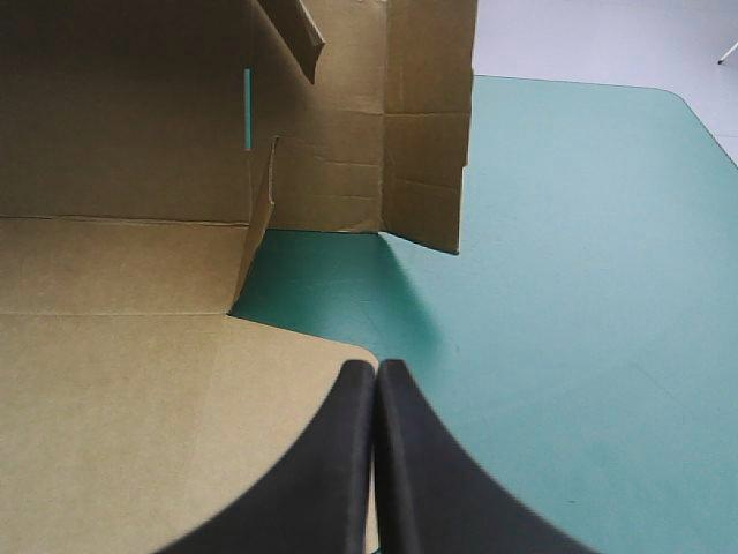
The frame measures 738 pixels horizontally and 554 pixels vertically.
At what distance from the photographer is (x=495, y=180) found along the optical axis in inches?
20.50

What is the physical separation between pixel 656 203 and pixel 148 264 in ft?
1.391

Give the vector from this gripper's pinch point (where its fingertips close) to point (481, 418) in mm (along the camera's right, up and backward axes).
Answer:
(62, -62, -197)

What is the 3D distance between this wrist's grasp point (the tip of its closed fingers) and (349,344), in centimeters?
23.4

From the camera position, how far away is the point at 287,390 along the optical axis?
323mm

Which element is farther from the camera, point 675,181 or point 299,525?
point 675,181

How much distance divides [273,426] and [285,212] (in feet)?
0.597

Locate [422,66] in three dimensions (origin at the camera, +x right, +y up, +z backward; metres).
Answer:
(0.035, 0.116, -0.361)

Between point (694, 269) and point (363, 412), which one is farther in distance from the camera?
point (694, 269)

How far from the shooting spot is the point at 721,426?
327 mm

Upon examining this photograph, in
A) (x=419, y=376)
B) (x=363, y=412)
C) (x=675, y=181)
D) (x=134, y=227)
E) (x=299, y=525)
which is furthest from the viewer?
(x=675, y=181)

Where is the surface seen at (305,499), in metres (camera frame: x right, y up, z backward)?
(-0.008, -0.030, -0.070)

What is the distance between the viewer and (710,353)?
370 mm

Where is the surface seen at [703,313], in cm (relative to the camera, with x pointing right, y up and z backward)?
(23.4, -4.4, -40.0)

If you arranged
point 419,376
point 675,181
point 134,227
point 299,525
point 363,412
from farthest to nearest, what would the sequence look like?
point 675,181, point 134,227, point 419,376, point 363,412, point 299,525

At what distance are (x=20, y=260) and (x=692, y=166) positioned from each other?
0.585 metres

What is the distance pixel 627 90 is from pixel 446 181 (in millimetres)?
457

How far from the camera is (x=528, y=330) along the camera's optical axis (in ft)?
1.231

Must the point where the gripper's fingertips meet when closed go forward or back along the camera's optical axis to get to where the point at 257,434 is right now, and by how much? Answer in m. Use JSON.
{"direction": "forward", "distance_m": 0.178}

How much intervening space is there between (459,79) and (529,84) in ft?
1.326

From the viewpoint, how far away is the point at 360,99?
40.0 cm

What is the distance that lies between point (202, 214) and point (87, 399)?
16.4cm

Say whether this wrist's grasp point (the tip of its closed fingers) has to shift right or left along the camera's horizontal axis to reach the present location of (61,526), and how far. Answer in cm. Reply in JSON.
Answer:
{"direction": "left", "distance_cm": 13.8}

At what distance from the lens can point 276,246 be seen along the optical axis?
426mm

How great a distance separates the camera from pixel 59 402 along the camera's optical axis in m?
0.307

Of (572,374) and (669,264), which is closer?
(572,374)

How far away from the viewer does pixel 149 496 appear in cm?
27.1
